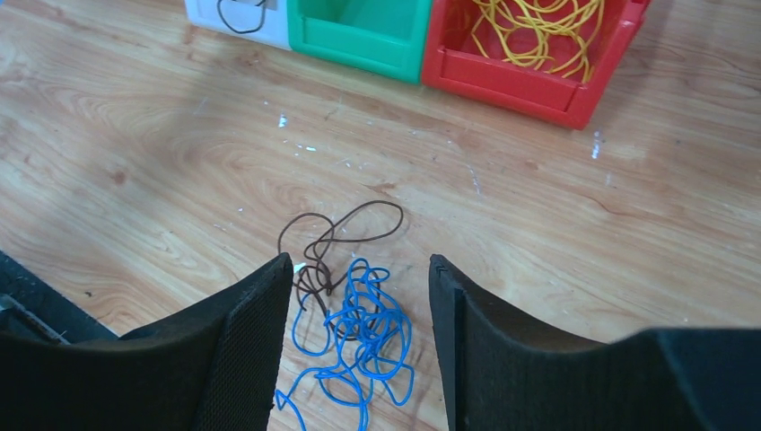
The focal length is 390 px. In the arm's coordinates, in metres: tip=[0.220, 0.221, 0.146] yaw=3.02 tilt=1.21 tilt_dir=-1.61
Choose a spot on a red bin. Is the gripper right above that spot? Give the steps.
Red bin: pixel (547, 96)
Going straight down, the gripper lands at: (412, 302)
Error right in the picture: about 0.101 m
Error up in the picture: about 0.125 m
Picture right, in the arm's axes = (cos(yaw), sin(yaw)) = (cos(3.02), sin(3.02)) = (-0.993, 0.121)
Picture up, in the arm's axes = (-sin(yaw), cos(yaw)) = (-0.121, -0.993)
Move = error right * picture right + error up * picture up = 0.101 * (-0.993, 0.121) + 0.125 * (-0.121, -0.993) = (-0.115, -0.112) m
Target = tip + move = (0.220, 0.221) + (-0.115, -0.112) = (0.105, 0.109) m
Distance to move = sqrt((-0.115)^2 + (-0.112)^2) = 0.161 m
Lined up (within 0.02 m)? 0.161 >= 0.02, so no
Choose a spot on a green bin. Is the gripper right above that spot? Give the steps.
Green bin: pixel (360, 33)
Going straight down, the gripper lands at: (412, 302)
Error right in the picture: about -0.027 m
Error up in the picture: about 0.197 m
Picture right, in the arm's axes = (cos(yaw), sin(yaw)) = (cos(3.02), sin(3.02)) = (-0.993, 0.121)
Picture up, in the arm's axes = (-sin(yaw), cos(yaw)) = (-0.121, -0.993)
Move = error right * picture right + error up * picture up = -0.027 * (-0.993, 0.121) + 0.197 * (-0.121, -0.993) = (0.003, -0.199) m
Target = tip + move = (0.220, 0.221) + (0.003, -0.199) = (0.223, 0.022) m
Distance to move = sqrt(0.003^2 + (-0.199)^2) = 0.199 m
Lined up (within 0.02 m)? 0.199 >= 0.02, so no
